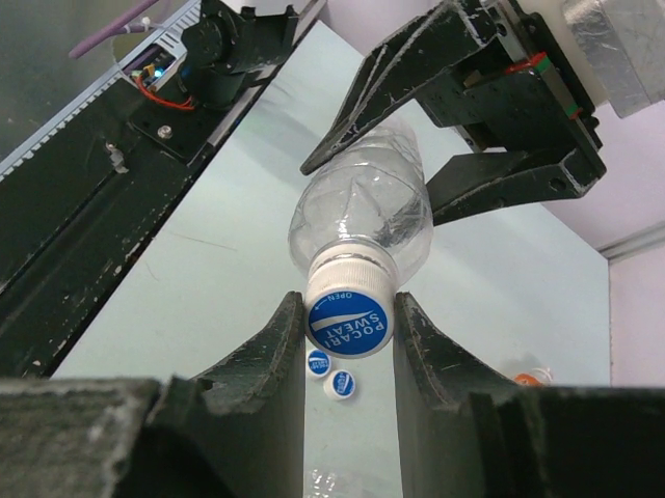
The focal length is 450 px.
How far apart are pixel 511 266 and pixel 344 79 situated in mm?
385

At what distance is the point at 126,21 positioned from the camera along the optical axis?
19.56 inches

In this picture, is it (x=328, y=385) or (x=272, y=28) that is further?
(x=328, y=385)

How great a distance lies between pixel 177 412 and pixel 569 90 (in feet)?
0.638

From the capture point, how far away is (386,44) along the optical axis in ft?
0.745

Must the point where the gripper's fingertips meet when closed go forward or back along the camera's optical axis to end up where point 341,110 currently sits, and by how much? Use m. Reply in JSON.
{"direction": "forward", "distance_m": 0.103}

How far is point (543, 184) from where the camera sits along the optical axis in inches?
7.66

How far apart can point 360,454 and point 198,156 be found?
35.7 centimetres

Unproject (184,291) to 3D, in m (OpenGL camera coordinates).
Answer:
(-0.140, -0.040, -0.430)

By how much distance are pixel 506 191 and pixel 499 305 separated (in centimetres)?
47.6

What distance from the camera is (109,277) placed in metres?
0.401

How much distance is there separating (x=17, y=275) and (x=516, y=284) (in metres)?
0.625

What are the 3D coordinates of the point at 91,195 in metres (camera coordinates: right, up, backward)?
(-0.220, 0.049, -0.418)

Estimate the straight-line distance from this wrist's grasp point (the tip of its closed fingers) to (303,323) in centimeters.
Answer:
2.8

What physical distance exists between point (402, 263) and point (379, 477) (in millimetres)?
366

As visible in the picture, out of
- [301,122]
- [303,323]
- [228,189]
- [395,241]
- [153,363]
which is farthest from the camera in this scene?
[301,122]

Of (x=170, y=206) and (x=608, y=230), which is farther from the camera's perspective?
(x=608, y=230)

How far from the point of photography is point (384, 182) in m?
0.172

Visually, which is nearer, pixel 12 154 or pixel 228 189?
pixel 12 154

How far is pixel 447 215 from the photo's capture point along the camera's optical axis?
23.1cm

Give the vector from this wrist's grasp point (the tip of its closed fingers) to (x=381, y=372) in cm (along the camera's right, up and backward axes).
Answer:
(4.9, -12.2, -35.3)

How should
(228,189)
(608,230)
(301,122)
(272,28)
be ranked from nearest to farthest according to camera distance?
(272,28) < (228,189) < (301,122) < (608,230)

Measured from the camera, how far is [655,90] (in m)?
0.124

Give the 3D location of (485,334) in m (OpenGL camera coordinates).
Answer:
(0.212, -0.118, -0.608)

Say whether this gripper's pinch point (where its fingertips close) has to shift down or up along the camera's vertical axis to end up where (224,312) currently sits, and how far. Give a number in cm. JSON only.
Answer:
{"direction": "down", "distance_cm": 4.4}

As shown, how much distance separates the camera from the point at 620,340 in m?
0.764

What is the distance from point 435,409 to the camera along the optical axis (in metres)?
0.056
